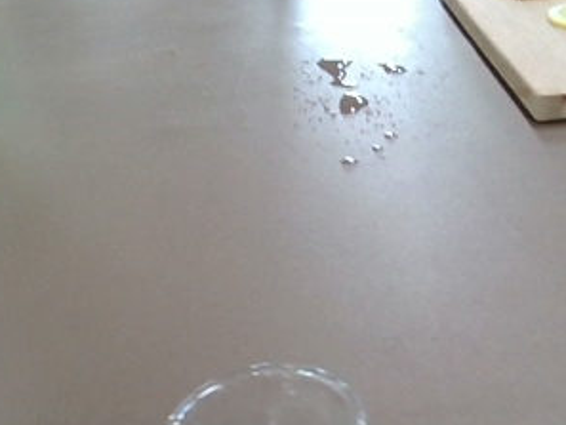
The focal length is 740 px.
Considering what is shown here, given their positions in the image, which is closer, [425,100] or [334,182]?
[334,182]

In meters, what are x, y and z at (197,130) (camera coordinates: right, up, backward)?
(-0.056, 0.053, -0.496)

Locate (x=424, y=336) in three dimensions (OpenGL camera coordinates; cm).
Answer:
(5.6, -4.9, -28.7)

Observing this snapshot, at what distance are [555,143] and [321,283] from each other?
187 millimetres

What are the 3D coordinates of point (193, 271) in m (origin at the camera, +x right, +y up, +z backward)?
(-0.042, -0.028, -0.346)

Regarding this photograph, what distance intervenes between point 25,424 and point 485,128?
12.43 inches

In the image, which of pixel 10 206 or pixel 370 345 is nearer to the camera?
pixel 370 345

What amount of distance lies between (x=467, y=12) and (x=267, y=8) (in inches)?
8.51

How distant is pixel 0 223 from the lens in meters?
0.41

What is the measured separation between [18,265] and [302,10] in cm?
45.0

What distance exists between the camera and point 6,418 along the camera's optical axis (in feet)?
0.89

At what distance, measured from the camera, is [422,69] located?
555 millimetres

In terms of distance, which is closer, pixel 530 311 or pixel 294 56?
pixel 530 311

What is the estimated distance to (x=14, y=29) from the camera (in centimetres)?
77.1

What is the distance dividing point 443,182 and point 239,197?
0.11 meters

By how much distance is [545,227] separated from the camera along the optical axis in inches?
13.73

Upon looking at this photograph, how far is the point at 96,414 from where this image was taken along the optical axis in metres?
0.27

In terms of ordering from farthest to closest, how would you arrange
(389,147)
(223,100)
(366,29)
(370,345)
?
1. (366,29)
2. (223,100)
3. (389,147)
4. (370,345)

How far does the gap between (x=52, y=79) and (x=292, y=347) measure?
412mm

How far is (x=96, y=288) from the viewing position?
341mm

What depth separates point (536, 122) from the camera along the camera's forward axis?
45.4 centimetres

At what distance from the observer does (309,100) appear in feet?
1.71

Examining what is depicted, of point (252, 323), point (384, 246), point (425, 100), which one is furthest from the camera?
point (425, 100)
